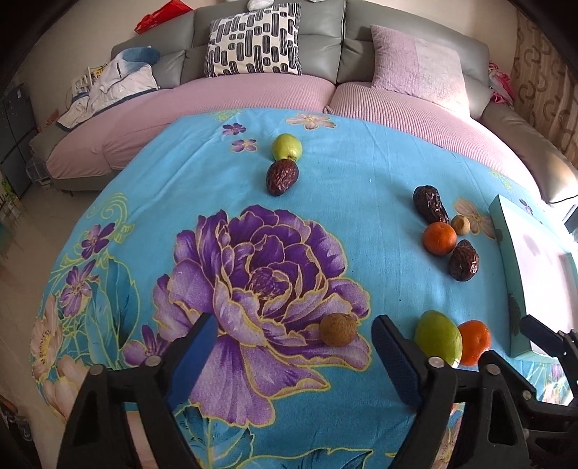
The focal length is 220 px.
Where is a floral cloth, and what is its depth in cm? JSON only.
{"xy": [361, 201], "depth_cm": 23.1}
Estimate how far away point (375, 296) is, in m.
0.169
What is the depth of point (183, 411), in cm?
11.2
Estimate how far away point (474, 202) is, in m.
0.250
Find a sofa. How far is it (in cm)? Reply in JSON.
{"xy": [325, 90], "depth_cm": 61.2}
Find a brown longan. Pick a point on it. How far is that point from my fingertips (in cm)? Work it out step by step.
Where the fingertips would meet: pixel (292, 312), depth: about 13.1 cm
Brown longan: pixel (337, 328), depth: about 13.5 cm
Forward = object depth - fingertip depth = 13.5 - 13.1 = 0.4 cm
Right of the fingertips: about 2.9 cm
Down from the fingertips: about 1.3 cm
Straight-line distance = sqrt(forward^2 + right^2 + down^2) = sqrt(0.4^2 + 2.9^2 + 1.3^2) = 3.2 cm
